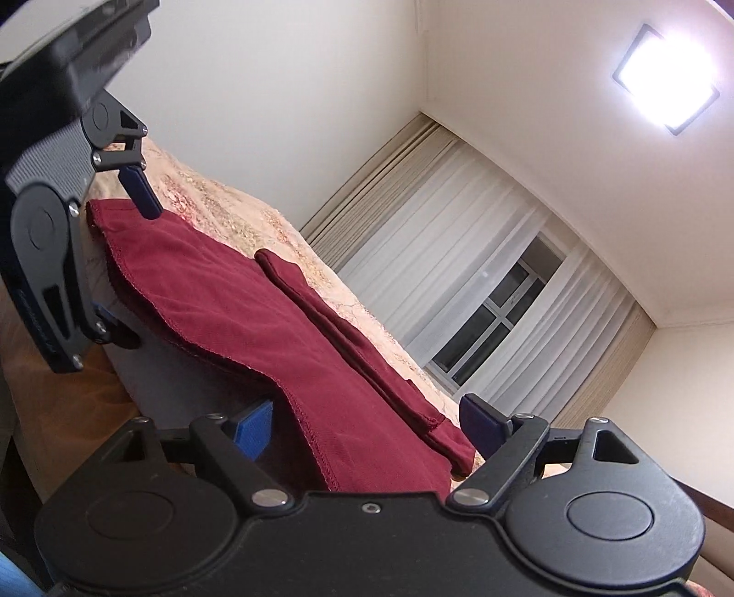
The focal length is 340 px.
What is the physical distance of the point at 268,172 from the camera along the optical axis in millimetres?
2153

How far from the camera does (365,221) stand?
9.960 feet

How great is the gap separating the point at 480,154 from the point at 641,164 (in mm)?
1652

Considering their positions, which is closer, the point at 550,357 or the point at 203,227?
the point at 203,227

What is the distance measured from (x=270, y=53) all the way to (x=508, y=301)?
3285mm

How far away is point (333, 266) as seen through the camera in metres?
3.03

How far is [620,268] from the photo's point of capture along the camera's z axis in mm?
2604

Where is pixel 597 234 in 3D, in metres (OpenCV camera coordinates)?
(2.047, -0.741, 2.596)

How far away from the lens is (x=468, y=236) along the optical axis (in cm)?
296.0

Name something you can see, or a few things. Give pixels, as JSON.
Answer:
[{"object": "ceiling light", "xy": [665, 78]}, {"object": "curtained window", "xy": [496, 317]}, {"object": "garment", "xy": [257, 303]}]

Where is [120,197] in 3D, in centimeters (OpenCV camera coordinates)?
(-23.7, -11.1, 24.5)

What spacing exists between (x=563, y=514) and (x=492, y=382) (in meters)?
2.99

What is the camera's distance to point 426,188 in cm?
303.7

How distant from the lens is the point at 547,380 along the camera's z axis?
275.1 centimetres

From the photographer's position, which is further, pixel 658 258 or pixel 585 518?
pixel 658 258

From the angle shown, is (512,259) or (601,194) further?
(512,259)

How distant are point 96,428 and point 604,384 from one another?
3.43m

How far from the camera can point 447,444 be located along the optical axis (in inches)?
16.76
